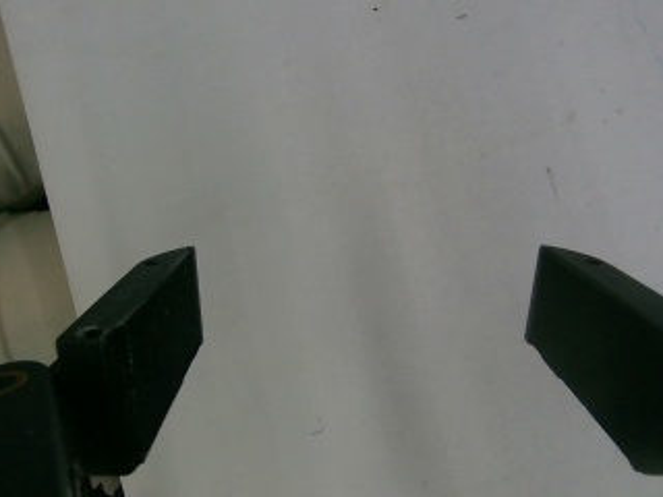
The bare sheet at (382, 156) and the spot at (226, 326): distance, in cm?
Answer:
10.8cm
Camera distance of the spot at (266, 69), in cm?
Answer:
21.8cm
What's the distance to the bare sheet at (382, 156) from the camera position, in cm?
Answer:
21.2cm
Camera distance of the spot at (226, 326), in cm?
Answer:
21.2cm
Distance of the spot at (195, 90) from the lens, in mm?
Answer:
219mm
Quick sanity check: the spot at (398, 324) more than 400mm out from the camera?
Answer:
no
